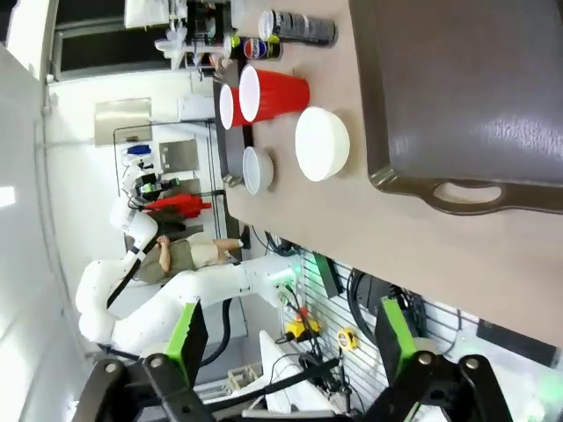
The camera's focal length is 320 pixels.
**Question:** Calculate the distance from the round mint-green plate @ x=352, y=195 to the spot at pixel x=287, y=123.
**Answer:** round mint-green plate not found

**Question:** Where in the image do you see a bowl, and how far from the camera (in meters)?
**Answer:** x=323, y=143, 0.46 m

